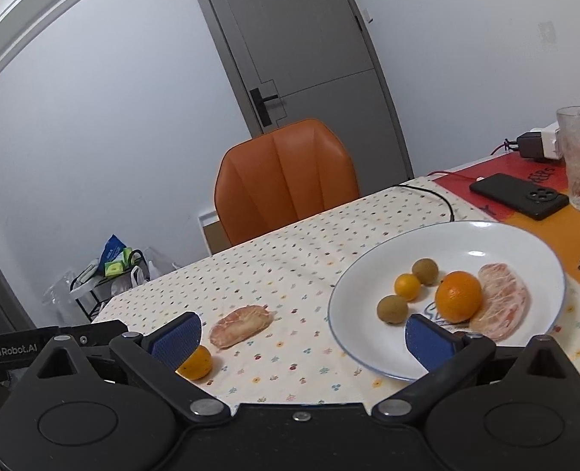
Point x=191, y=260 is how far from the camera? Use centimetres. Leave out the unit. 206.9
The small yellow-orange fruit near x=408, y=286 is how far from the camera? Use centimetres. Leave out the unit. 27.2
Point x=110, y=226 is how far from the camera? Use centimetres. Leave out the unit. 196.1
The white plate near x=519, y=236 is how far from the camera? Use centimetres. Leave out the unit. 24.1
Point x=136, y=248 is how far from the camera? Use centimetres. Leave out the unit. 202.3
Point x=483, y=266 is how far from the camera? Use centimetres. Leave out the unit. 25.4
